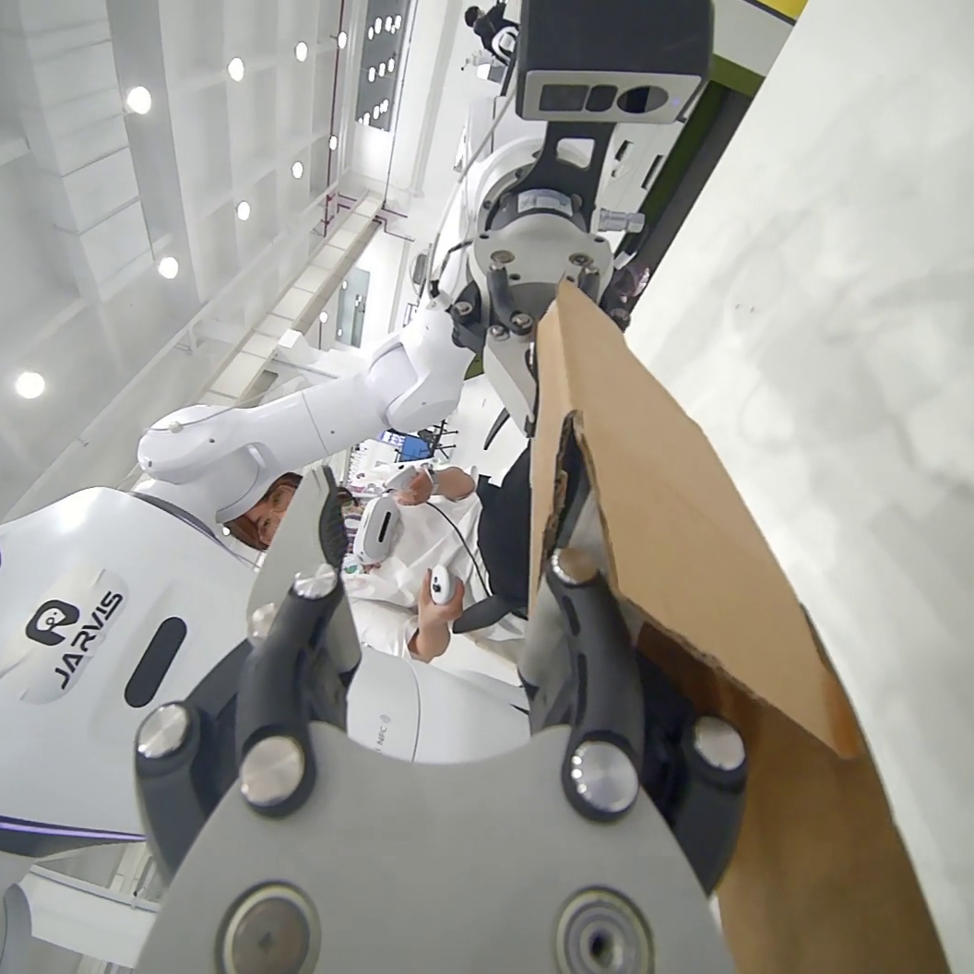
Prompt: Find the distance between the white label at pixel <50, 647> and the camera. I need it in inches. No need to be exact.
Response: Approximately 12 in.

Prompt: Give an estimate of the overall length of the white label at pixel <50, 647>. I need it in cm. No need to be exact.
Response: About 10 cm, I think.

